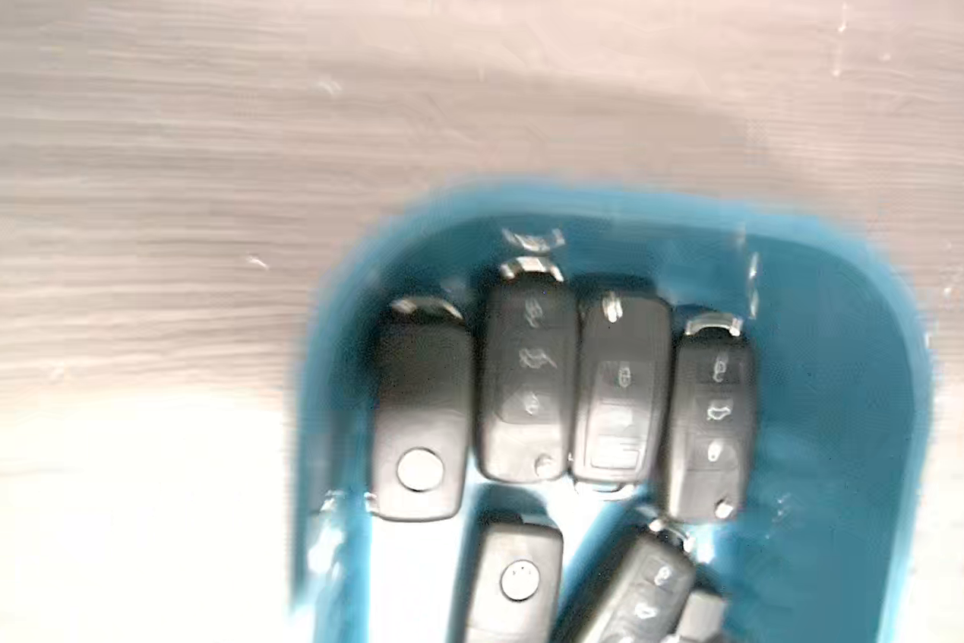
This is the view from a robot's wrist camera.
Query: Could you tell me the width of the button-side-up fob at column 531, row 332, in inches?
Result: 1.2
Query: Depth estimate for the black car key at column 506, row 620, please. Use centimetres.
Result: 17.3
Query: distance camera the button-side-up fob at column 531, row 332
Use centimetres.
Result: 15.8
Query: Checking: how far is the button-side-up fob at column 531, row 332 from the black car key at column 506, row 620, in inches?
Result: 3.6
